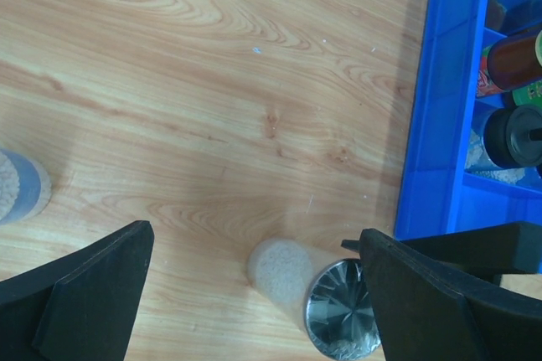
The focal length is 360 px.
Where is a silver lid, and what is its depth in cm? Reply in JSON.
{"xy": [341, 327], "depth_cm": 23.9}
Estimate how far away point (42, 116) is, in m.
0.326
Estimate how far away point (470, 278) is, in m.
0.090
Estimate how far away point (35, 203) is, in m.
0.287
